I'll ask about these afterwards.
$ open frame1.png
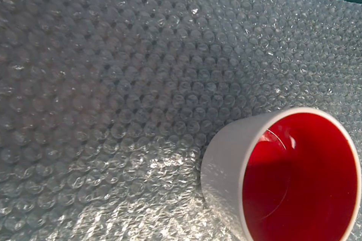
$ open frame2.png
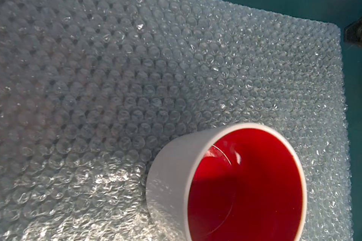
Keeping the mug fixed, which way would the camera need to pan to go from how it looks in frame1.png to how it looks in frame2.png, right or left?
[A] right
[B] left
A

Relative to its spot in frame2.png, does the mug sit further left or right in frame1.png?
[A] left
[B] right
B

